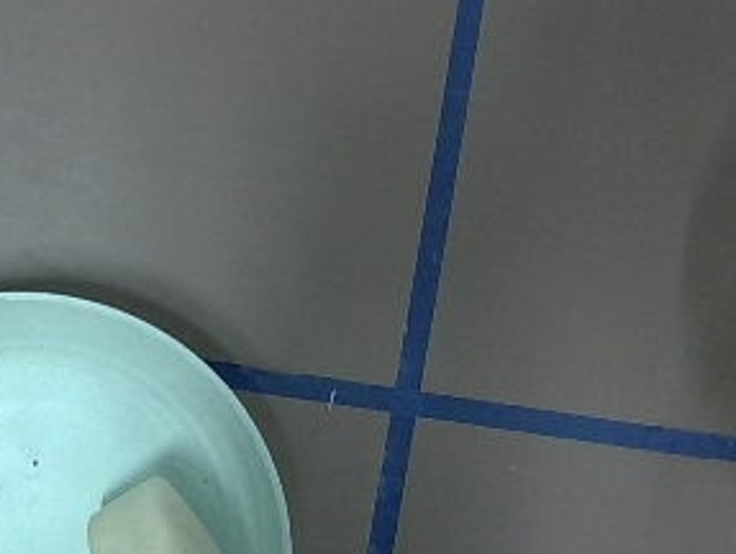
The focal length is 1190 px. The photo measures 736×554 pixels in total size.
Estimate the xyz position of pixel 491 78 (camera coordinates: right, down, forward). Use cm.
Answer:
(4.7, -7.7, 46.6)

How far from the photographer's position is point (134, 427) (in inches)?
17.93

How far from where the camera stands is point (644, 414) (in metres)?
0.48

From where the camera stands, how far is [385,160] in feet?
1.52

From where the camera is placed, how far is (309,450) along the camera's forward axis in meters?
0.47

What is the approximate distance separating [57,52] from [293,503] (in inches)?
7.81

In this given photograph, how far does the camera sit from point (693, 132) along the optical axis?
479 mm

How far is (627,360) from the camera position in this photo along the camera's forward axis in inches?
19.00

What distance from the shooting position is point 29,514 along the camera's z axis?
17.80 inches

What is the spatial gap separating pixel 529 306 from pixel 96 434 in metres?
0.18

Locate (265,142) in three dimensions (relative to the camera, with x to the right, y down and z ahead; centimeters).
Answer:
(-4.0, -5.2, 45.6)

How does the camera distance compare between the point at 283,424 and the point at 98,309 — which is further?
the point at 283,424

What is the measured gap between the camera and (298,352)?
46.5 centimetres

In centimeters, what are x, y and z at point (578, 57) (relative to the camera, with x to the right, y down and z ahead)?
(8.1, -8.5, 47.0)

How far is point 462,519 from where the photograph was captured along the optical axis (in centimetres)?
47.9

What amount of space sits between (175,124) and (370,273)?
9.5 cm

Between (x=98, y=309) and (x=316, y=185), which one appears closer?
(x=98, y=309)

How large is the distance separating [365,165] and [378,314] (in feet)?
0.19

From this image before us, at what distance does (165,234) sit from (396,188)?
9.1 centimetres

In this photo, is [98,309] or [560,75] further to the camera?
[560,75]

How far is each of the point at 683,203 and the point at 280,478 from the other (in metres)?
0.19
